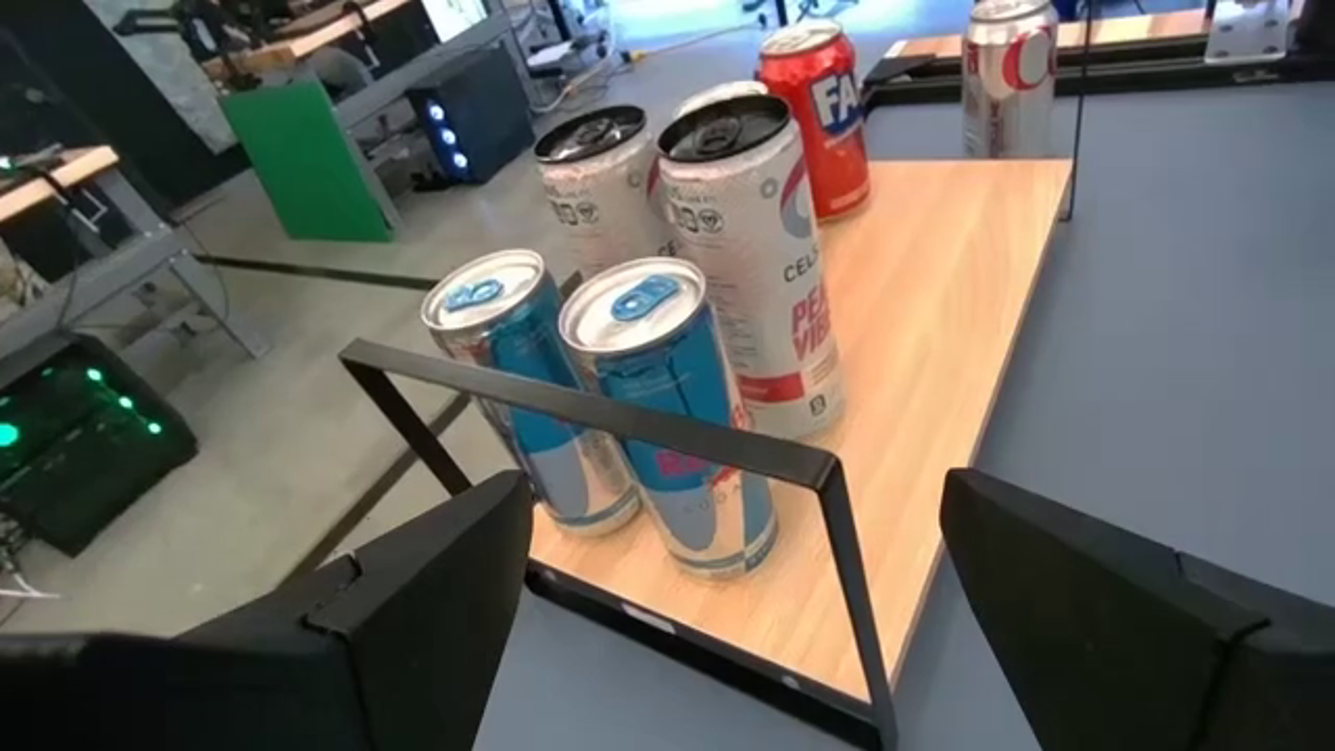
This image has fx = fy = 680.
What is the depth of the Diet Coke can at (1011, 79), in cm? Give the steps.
True size ≈ 6.3 cm
Edge pixels: (964, 79), (1054, 79)
Apparent size = 1054 - 964 = 90 px
Depth = focal length * true size / apparent size = 680 * 6.3 / 90 = 47.6 cm
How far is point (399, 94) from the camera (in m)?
3.172
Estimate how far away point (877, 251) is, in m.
0.445
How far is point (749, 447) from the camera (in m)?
0.164
